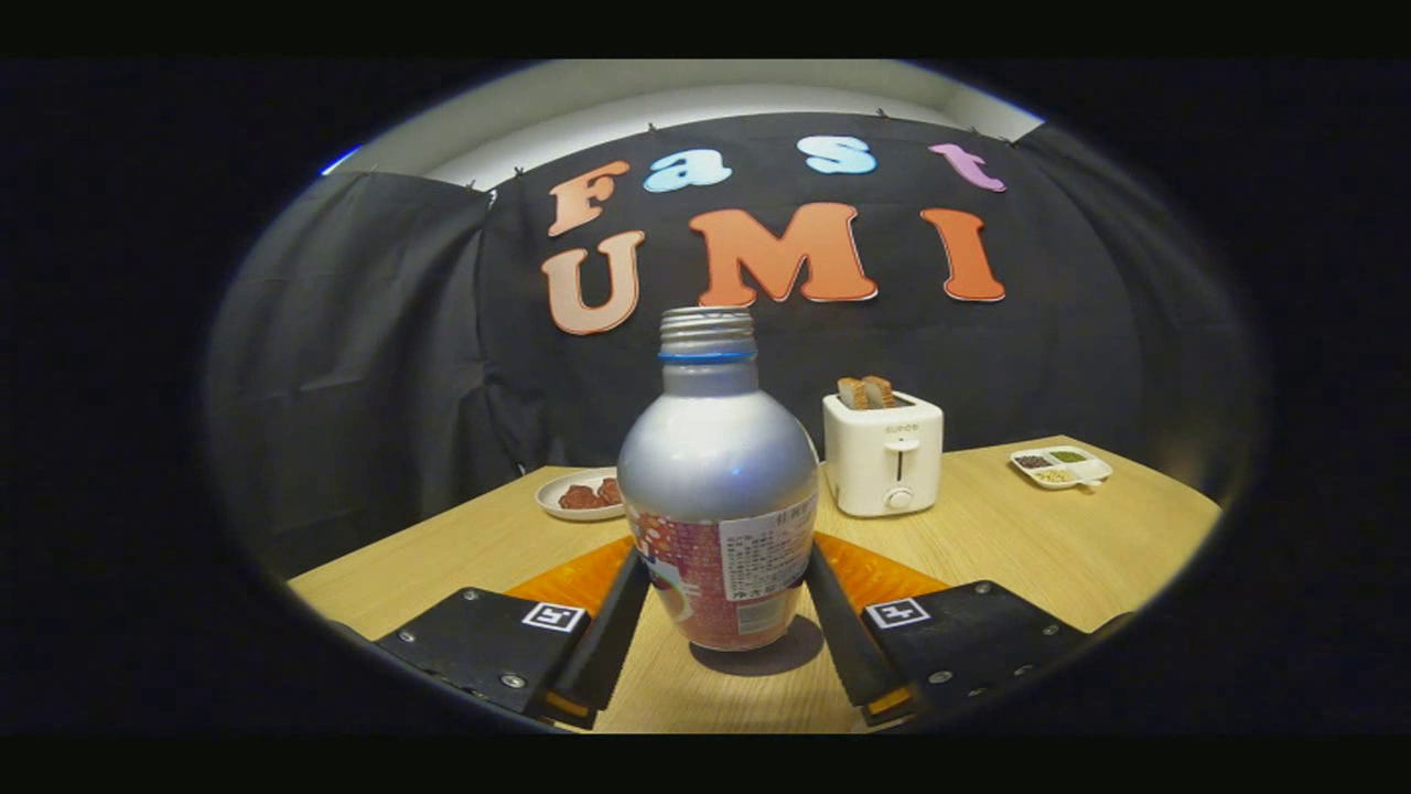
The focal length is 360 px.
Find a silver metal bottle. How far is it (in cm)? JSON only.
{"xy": [718, 461], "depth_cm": 9.7}
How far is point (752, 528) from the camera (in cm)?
9.8
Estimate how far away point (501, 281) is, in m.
1.005
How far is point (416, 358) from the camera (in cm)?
84.3
